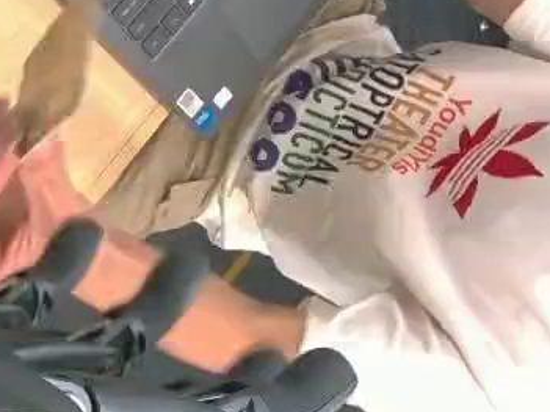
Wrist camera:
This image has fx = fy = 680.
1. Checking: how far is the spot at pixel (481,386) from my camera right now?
It's roughly 0.668 m from the lens.
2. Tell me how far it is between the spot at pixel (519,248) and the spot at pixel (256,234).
~0.396 m
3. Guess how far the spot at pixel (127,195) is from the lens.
Approximately 0.840 m.
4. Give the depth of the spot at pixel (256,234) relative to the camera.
The camera is 0.973 m from the spot at pixel (256,234).
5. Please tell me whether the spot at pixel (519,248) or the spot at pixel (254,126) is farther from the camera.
The spot at pixel (254,126) sits farther back.
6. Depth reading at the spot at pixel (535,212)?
Roughly 0.682 m.
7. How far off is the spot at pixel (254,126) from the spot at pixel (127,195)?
Close to 0.213 m.
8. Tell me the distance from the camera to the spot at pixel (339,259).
The spot at pixel (339,259) sits about 0.815 m away.
